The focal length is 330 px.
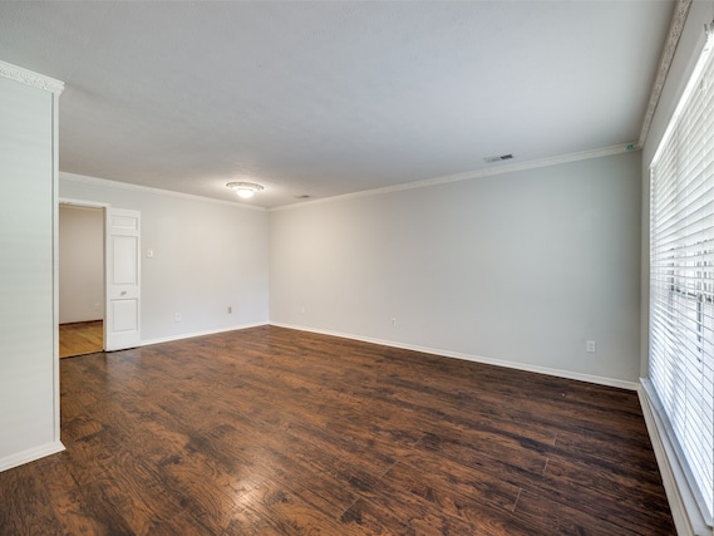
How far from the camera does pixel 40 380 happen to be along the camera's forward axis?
219 centimetres

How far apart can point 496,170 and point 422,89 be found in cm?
217

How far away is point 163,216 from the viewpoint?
5409 millimetres

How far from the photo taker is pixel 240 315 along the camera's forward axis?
655 centimetres

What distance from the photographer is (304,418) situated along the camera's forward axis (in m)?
2.71

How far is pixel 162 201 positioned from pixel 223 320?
2.35m

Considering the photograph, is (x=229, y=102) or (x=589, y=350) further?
(x=589, y=350)

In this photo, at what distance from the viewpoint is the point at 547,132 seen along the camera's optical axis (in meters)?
2.97

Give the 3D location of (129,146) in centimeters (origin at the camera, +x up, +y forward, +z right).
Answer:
(124, 338, -230)

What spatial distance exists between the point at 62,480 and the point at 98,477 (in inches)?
7.8

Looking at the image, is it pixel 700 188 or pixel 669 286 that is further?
pixel 669 286

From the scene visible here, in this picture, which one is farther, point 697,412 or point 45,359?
point 45,359

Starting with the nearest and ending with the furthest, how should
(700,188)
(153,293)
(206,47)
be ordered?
(700,188) < (206,47) < (153,293)

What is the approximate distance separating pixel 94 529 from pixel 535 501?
2.21 meters

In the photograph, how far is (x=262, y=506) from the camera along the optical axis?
1.72m

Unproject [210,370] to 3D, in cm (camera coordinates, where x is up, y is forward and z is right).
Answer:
(-122, 393, -174)

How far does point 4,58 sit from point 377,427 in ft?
11.2

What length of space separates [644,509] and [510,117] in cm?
268

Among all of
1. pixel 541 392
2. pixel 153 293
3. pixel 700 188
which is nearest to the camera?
pixel 700 188

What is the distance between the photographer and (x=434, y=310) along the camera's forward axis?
4.60m

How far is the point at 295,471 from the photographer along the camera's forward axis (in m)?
2.02

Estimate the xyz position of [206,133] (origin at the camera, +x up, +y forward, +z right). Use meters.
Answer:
(1.23, 3.03, -1.37)

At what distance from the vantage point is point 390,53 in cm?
187
